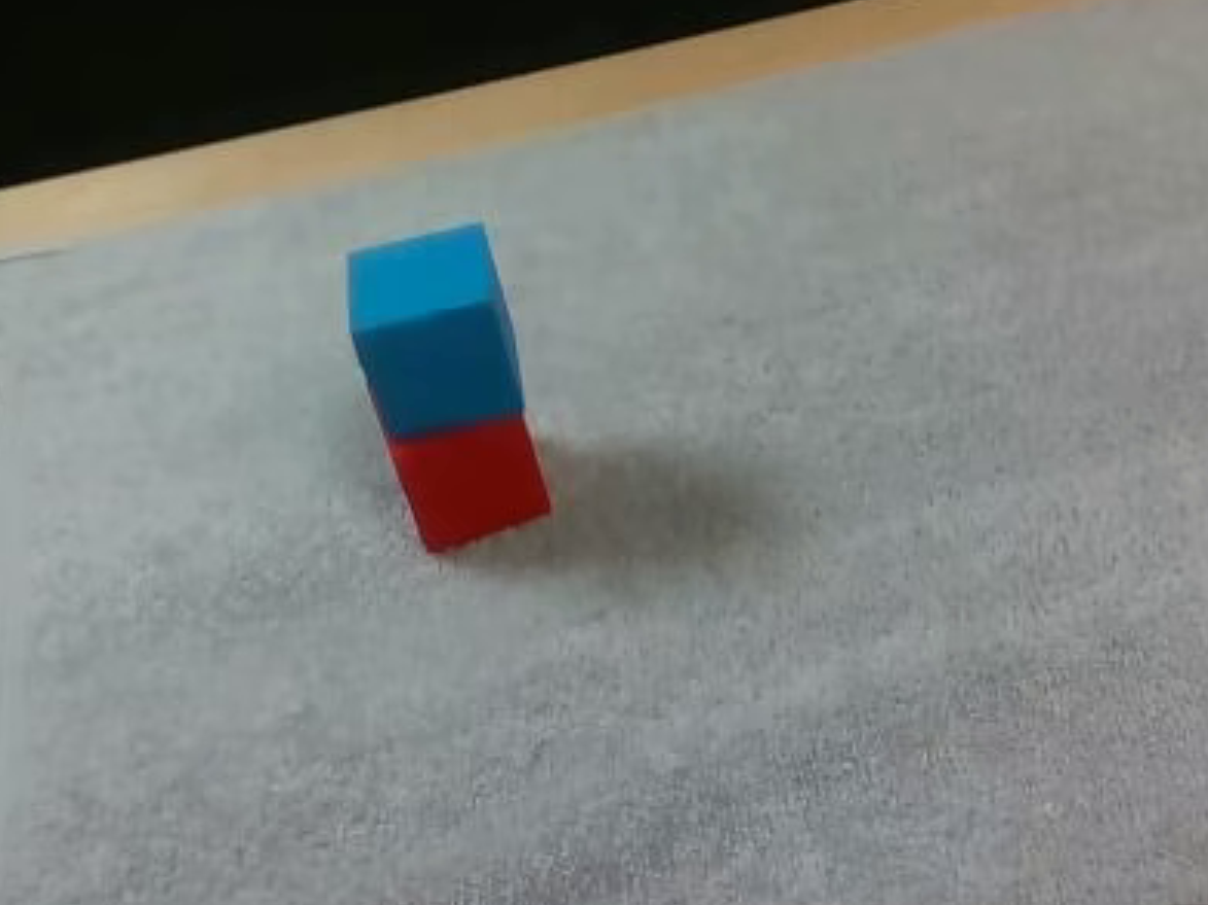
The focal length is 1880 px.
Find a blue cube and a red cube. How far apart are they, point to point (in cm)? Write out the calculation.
Blue cube: pixel (427, 310), depth: about 49.6 cm
Red cube: pixel (471, 480), depth: about 53.0 cm
Gap in the image plane: about 4.5 cm
Depth gap = 53.0 - 49.6 = 3.4 cm
Straight-line distance = sqrt(gap in the image plane^2 + depth gap^2) = sqrt(4.5^2 + 3.4^2) = 5.6 cm
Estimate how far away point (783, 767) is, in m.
0.47
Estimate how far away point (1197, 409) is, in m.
0.53
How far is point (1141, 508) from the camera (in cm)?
51.0
